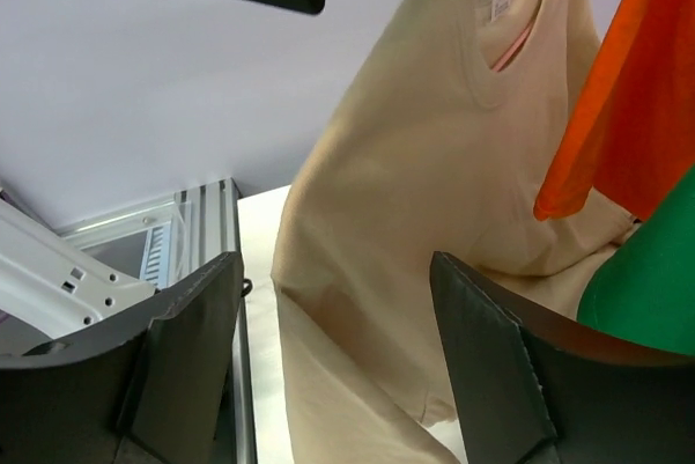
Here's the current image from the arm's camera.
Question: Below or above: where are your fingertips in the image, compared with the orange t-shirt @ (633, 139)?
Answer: below

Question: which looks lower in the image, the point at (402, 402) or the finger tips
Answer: the point at (402, 402)

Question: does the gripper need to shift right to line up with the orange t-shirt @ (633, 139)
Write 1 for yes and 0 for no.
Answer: 1

